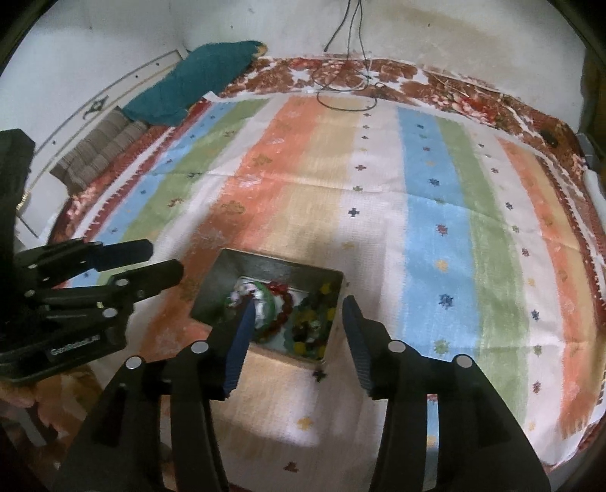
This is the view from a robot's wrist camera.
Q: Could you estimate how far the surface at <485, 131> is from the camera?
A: Its depth is about 49 centimetres.
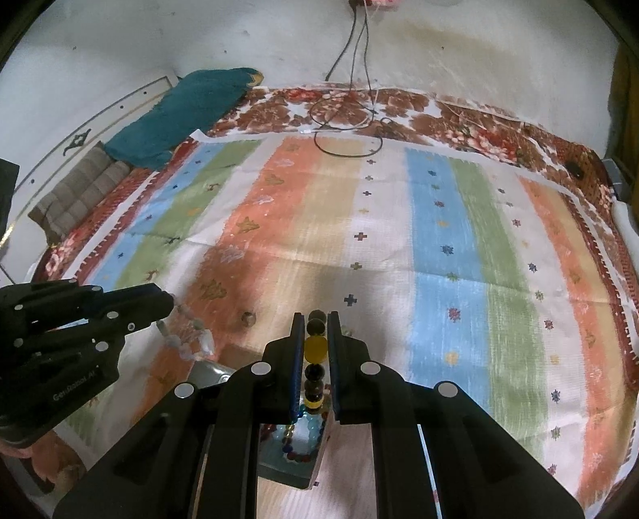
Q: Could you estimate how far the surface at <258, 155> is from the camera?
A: Its depth is about 57 centimetres.
